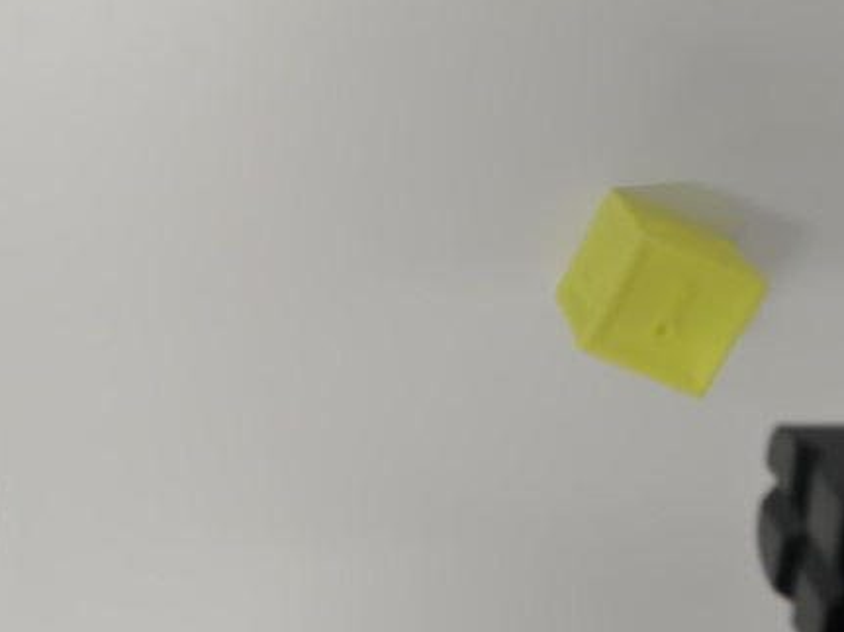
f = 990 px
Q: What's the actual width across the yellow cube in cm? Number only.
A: 7.1
